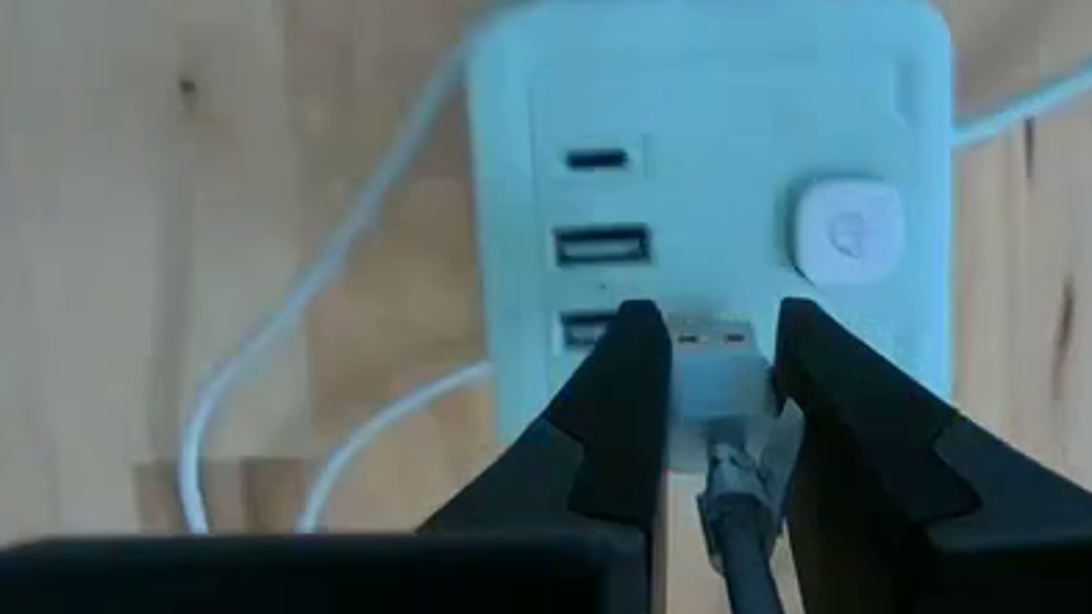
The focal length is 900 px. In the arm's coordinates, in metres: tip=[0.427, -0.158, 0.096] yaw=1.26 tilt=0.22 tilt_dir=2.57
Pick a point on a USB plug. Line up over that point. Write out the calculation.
USB plug: at (718, 348)
Going straight down, the gripper lands at: (726, 344)
Error right in the image: about -0.003 m
Error up in the image: about 0.001 m
Image right, in the arm's axes = (cos(yaw), sin(yaw)) = (cos(1.26), sin(1.26)) = (0.306, 0.952)
Image up, in the arm's axes = (-sin(yaw), cos(yaw)) = (-0.952, 0.306)
Move = error right * image right + error up * image up = -0.003 * (0.306, 0.952) + 0.001 * (-0.952, 0.306) = (-0.002, -0.003) m
New position = tip + move = (0.427, -0.158) + (-0.002, -0.003) = (0.425, -0.161) m
Length of the move = sqrt((-0.002)^2 + (-0.003)^2) = 0.004 m
Already lined up (within 0.02 m)? 0.004 < 0.02, so yes
